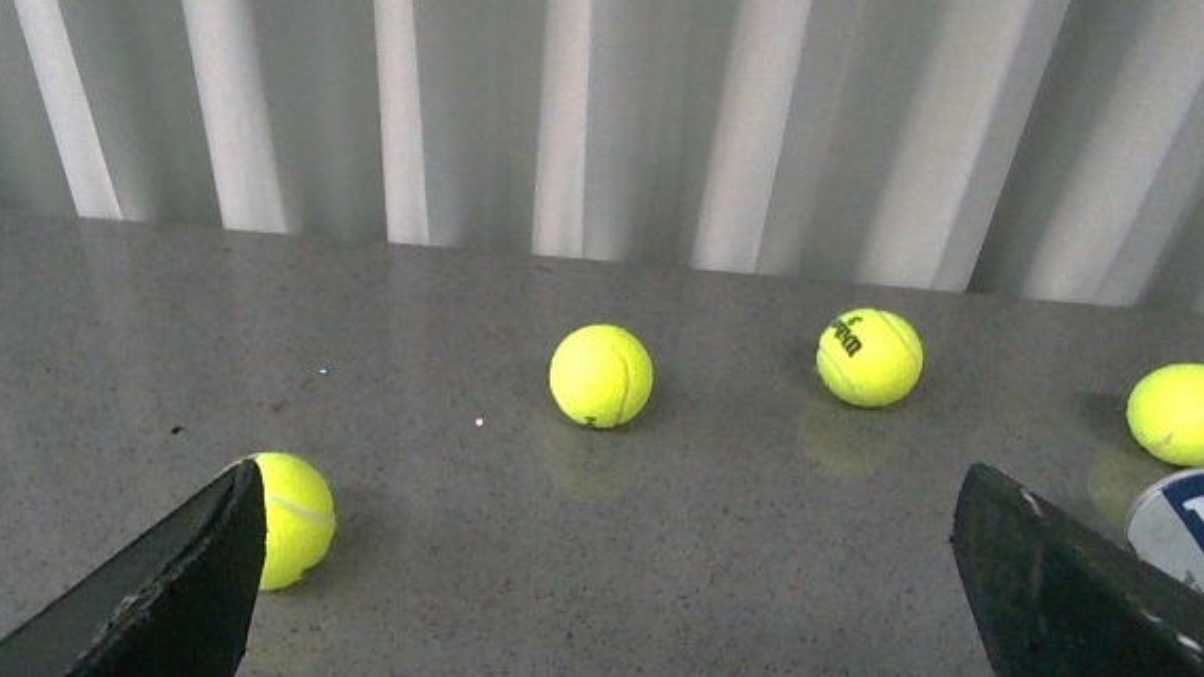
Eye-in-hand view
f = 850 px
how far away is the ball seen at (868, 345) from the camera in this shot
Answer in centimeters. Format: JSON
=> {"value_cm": 56.5}
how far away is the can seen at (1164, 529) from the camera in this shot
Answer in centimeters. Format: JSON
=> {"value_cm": 43.1}
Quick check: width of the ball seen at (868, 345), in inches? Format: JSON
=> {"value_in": 2.7}
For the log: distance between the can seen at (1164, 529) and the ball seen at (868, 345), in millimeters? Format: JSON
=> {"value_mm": 190}
